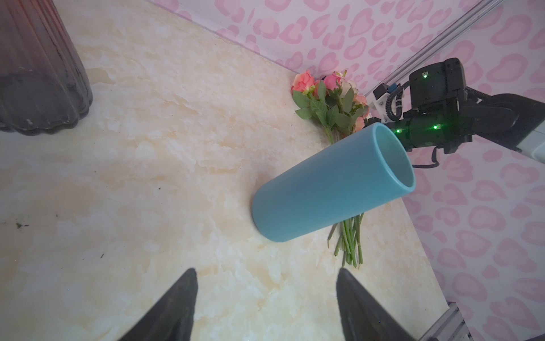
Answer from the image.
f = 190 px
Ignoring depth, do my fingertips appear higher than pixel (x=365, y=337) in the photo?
Yes
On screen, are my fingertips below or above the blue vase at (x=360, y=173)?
Below
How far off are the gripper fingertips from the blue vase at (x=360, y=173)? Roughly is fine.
Approximately 136 mm
